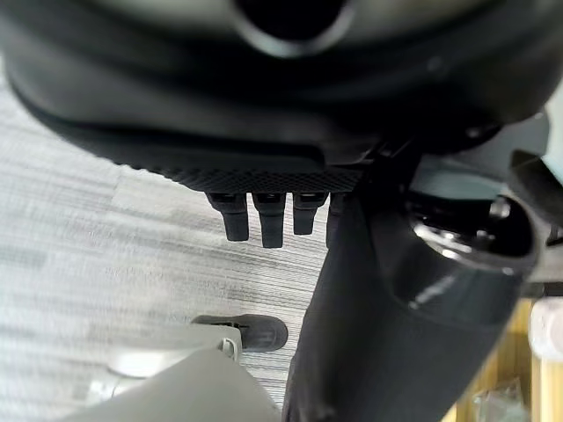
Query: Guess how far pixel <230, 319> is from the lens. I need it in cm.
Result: About 51.5cm.
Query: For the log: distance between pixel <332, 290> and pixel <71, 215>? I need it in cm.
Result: Around 58.0cm, point to point.
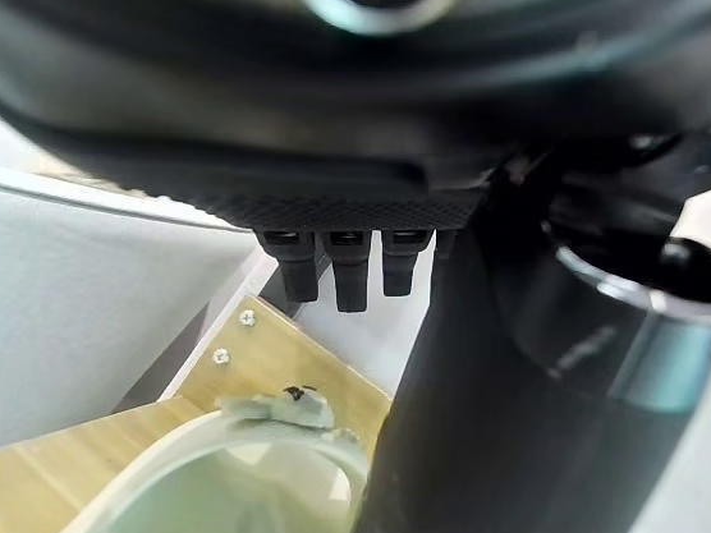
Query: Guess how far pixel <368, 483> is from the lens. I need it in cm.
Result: About 9.1cm.
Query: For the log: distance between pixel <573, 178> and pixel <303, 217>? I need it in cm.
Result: Around 5.2cm, point to point.
